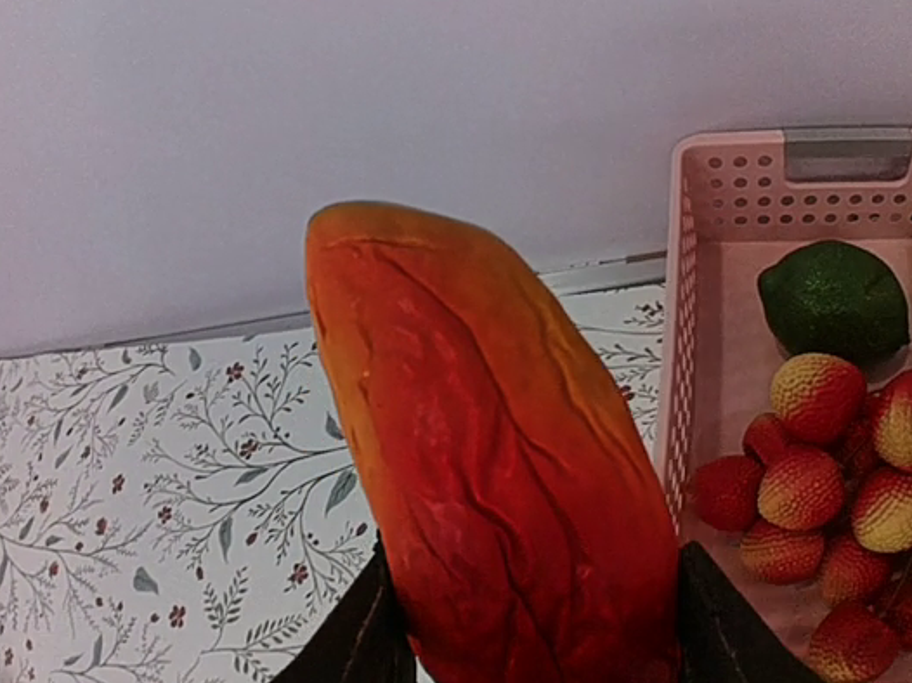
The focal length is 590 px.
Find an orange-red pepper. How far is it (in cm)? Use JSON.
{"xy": [510, 484], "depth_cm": 7.8}
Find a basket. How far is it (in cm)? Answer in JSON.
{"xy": [762, 193], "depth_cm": 33.5}
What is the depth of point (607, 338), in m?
0.357
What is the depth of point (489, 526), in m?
0.076
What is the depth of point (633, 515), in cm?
8.0
